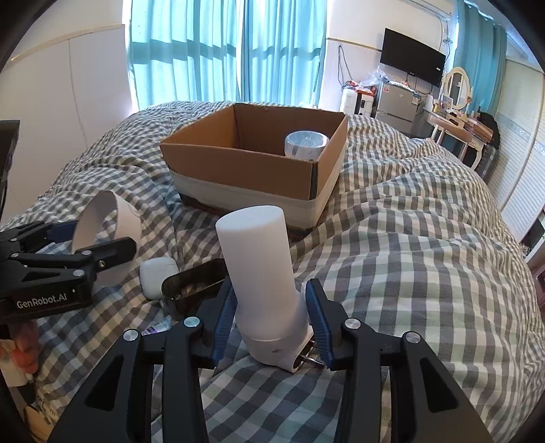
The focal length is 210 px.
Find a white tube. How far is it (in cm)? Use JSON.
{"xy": [271, 316], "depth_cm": 9.8}
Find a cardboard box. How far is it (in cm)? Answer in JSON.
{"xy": [228, 160], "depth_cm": 21.1}
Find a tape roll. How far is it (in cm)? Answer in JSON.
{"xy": [105, 202], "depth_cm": 15.2}
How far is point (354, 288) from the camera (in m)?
0.123
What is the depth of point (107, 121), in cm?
63.8
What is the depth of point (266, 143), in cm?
38.4
